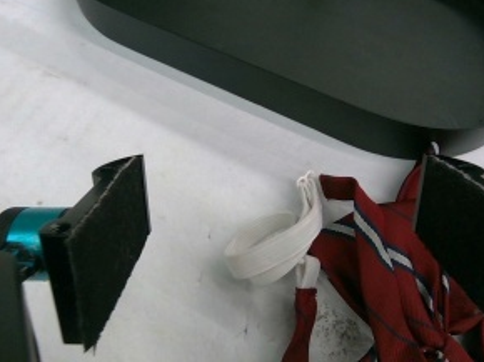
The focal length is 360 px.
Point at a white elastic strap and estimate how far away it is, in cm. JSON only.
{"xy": [266, 249], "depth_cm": 13.3}
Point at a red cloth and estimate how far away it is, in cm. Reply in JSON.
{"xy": [389, 279], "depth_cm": 13.4}
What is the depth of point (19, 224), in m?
0.071
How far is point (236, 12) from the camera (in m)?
0.229
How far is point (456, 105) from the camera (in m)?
0.197
